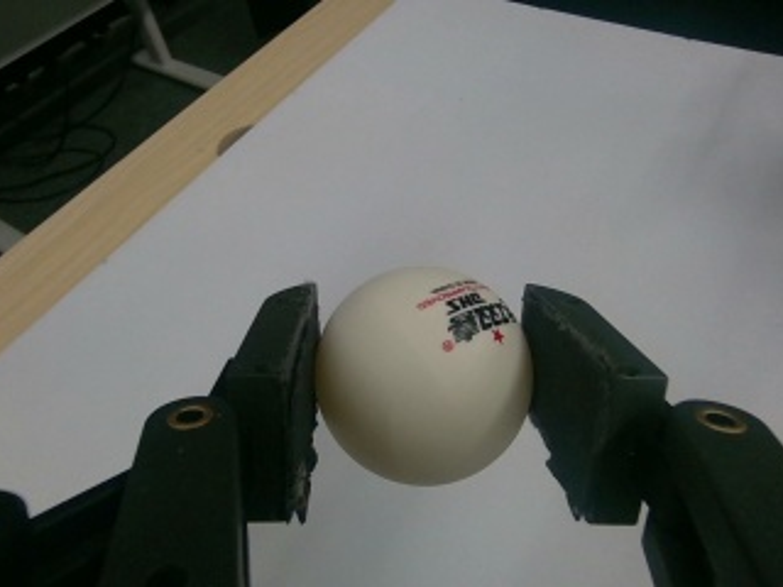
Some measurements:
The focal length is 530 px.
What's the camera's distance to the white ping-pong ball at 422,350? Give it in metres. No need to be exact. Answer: 0.07
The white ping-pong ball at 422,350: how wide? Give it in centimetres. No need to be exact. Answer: 3
